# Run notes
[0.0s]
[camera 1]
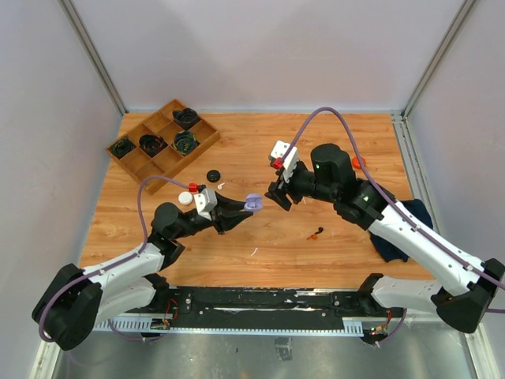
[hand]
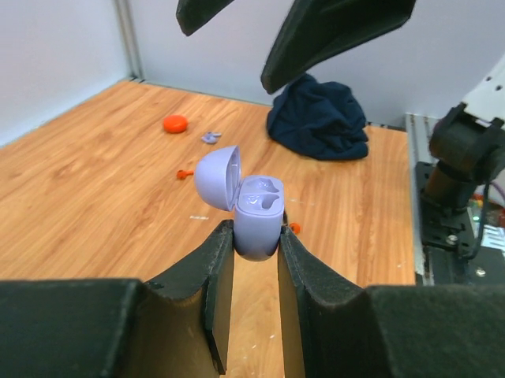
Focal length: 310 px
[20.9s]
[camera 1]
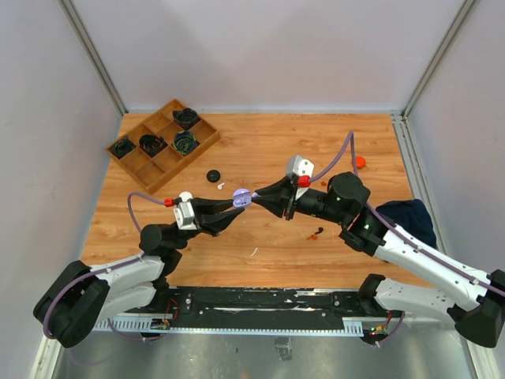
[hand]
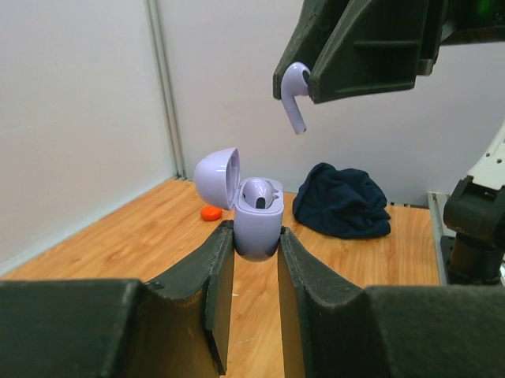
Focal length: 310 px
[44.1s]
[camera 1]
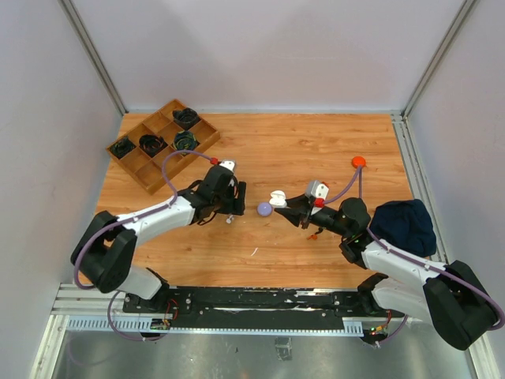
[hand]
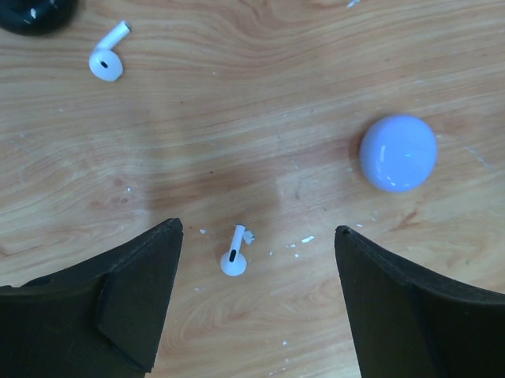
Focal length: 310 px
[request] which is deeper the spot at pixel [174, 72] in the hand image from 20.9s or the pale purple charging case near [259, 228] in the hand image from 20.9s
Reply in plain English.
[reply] Comparing the pale purple charging case near [259, 228] in the hand image from 20.9s and the spot at pixel [174, 72] in the hand image from 20.9s, the more distant object is the spot at pixel [174, 72] in the hand image from 20.9s.
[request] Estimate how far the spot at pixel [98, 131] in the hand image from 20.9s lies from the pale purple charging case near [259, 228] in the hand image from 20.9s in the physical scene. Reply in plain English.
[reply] Straight-line distance, the pale purple charging case near [259, 228] in the hand image from 20.9s to the spot at pixel [98, 131] in the hand image from 20.9s: 74.2 centimeters.
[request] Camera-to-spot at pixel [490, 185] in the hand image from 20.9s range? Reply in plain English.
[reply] The spot at pixel [490, 185] in the hand image from 20.9s sits 39.8 centimeters from the camera.
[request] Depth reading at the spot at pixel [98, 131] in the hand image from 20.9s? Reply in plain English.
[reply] Seen from the camera, the spot at pixel [98, 131] in the hand image from 20.9s lies at a depth of 73.6 centimeters.
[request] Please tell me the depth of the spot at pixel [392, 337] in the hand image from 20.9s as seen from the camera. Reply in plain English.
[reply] From the lens, the spot at pixel [392, 337] in the hand image from 20.9s is about 3.1 centimeters away.
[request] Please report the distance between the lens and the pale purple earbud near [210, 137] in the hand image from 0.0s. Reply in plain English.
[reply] The pale purple earbud near [210, 137] in the hand image from 0.0s lies at roughly 59.6 centimeters from the camera.
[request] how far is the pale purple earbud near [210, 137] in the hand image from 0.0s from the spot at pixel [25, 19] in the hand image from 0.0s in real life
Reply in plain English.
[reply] Straight-line distance, the spot at pixel [25, 19] in the hand image from 0.0s to the pale purple earbud near [210, 137] in the hand image from 0.0s: 40.7 centimeters.
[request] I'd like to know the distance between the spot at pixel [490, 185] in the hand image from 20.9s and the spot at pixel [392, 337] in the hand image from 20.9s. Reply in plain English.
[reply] The spot at pixel [392, 337] in the hand image from 20.9s lies at a distance from the spot at pixel [490, 185] in the hand image from 20.9s of about 47.0 centimeters.
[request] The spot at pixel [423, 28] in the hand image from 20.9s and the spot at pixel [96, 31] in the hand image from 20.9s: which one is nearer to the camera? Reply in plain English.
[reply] Of the spot at pixel [423, 28] in the hand image from 20.9s and the spot at pixel [96, 31] in the hand image from 20.9s, the one in front from the camera's view is the spot at pixel [423, 28] in the hand image from 20.9s.
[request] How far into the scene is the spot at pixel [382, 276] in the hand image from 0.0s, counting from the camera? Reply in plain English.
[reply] From the lens, the spot at pixel [382, 276] in the hand image from 0.0s is about 37.7 centimeters away.
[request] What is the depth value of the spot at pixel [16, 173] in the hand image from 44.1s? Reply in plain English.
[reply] From the lens, the spot at pixel [16, 173] in the hand image from 44.1s is about 17.2 centimeters away.
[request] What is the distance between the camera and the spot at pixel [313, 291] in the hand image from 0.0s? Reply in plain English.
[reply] The spot at pixel [313, 291] in the hand image from 0.0s is at a depth of 7.1 centimeters.
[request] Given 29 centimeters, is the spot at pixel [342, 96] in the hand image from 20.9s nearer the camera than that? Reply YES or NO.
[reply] YES
